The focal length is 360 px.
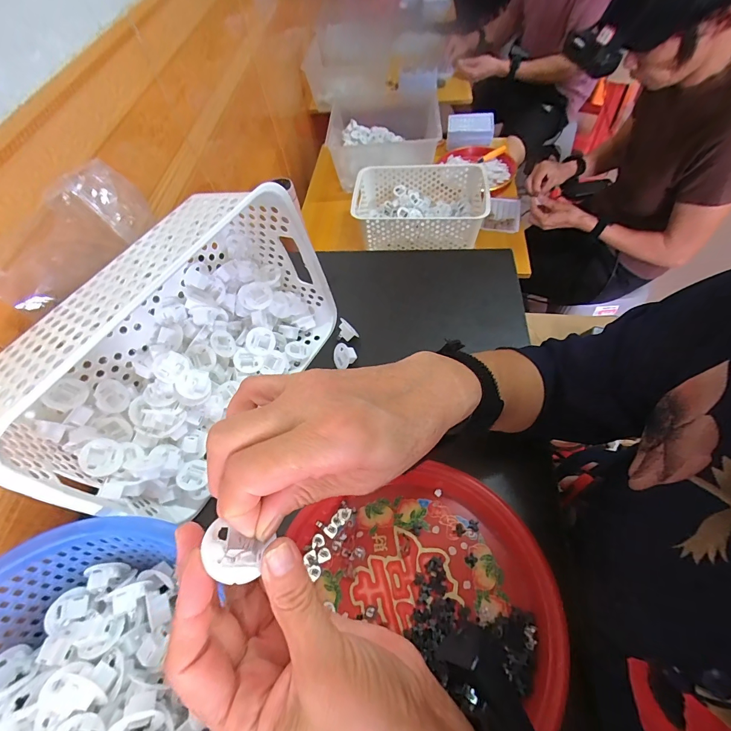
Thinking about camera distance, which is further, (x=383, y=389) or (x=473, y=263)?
(x=473, y=263)

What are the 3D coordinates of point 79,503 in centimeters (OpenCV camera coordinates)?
(-21.5, 10.3, 27.0)

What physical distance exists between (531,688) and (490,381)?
0.809ft

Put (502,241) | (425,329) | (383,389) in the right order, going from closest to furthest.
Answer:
(383,389) < (425,329) < (502,241)

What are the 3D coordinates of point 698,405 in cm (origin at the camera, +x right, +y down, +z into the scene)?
(19.0, 2.3, 20.4)

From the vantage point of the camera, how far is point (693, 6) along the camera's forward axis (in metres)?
0.57

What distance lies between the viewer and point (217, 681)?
0.15m

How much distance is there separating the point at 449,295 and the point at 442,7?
6.804 ft

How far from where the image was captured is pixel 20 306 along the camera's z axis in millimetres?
318

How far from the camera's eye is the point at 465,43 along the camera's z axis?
1.54 meters

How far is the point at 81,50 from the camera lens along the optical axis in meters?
0.40

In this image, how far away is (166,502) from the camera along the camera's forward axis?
0.36m

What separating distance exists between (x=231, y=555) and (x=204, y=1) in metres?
0.85

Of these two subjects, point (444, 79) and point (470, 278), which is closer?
point (470, 278)

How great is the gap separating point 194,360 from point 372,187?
0.77 m

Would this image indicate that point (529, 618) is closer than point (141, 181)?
Yes

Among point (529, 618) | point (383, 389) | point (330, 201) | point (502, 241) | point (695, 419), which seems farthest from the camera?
point (330, 201)

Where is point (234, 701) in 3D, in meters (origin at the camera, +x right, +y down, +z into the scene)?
(-0.055, 0.141, 0.151)

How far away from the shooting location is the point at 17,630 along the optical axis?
29.6 cm

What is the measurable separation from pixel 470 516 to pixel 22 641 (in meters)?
0.40

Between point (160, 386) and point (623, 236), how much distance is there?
3.171ft

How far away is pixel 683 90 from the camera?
0.66 meters

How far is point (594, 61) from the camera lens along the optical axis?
2.004 feet
